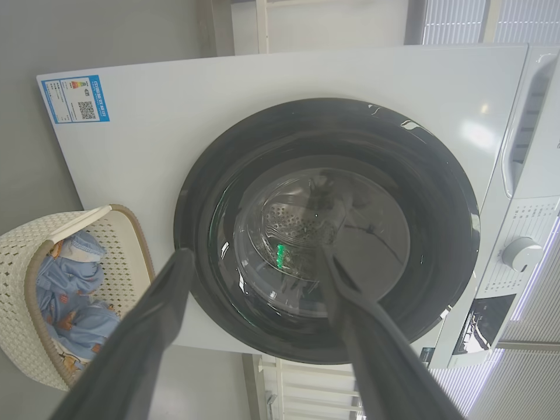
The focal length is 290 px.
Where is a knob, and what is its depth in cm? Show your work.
Position in the image: (522, 254)
Endpoints: (511, 268), (534, 240)
Size in the image = sqrt((534 - 511)^2 + (268 - 240)^2) = 36 px
Actual size ≈ 5.3 cm
Distance = focal length * actual size / size in the image = 290 * 5.3 / 36 = 42.7 cm
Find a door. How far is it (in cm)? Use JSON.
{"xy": [216, 192], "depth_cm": 44.2}
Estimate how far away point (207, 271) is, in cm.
50.6
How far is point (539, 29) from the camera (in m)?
0.857
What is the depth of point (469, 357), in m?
0.572
